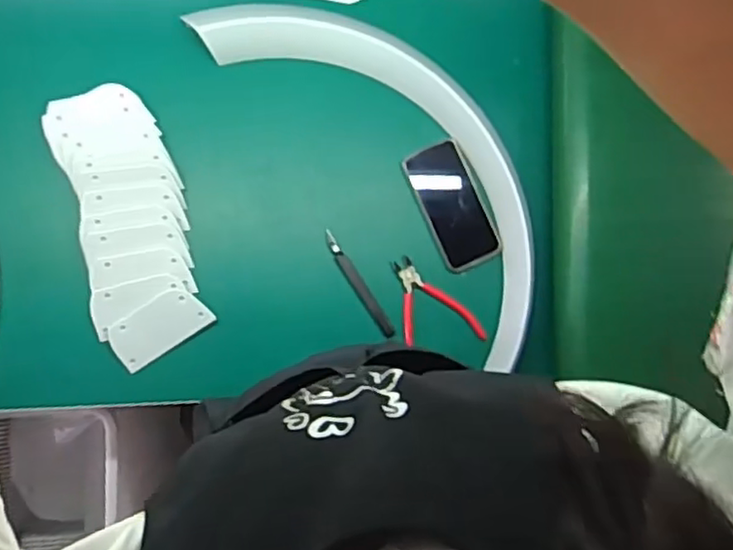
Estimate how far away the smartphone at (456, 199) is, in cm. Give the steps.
Opposite edges: (425, 148), (477, 265)
Real size across the view ≈ 16.5 cm
Size in the image = √((477 - 425)² + (265 - 148)²) = 128 px
Focal length ≈ 670 px
Depth = focal length × real size / size in the image = 670 × 16.5 / 128 = 86.4 cm
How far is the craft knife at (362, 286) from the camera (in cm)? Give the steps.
Opposite edges: (325, 233), (393, 338)
Real size across the view ≈ 15.9 cm
Size in the image = √((393 - 325)² + (338 - 233)²) = 125 px
Depth = focal length × real size / size in the image = 670 × 15.9 / 125 = 85.2 cm
